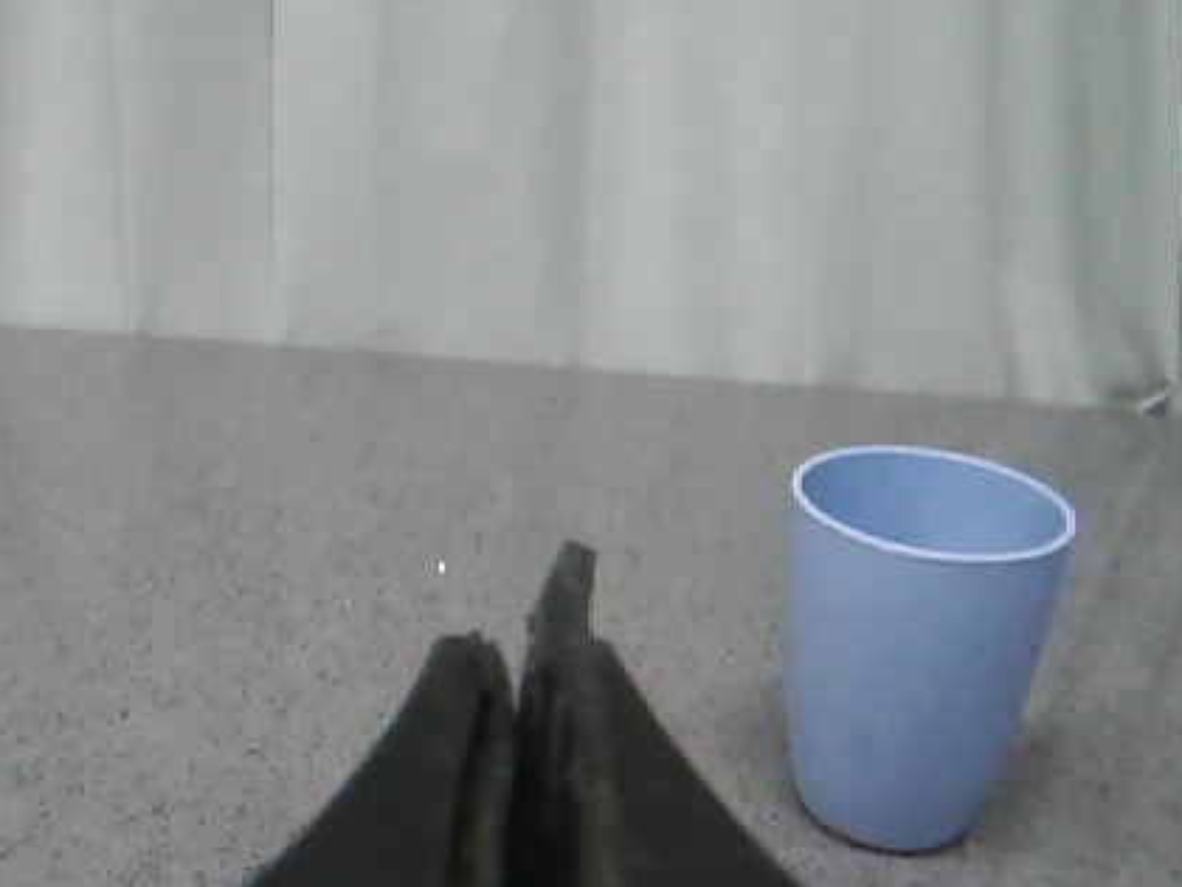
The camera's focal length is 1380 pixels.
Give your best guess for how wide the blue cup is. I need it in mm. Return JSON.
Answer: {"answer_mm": 69}
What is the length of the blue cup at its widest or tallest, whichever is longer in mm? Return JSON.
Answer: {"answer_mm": 120}
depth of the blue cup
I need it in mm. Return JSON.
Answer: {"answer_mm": 383}
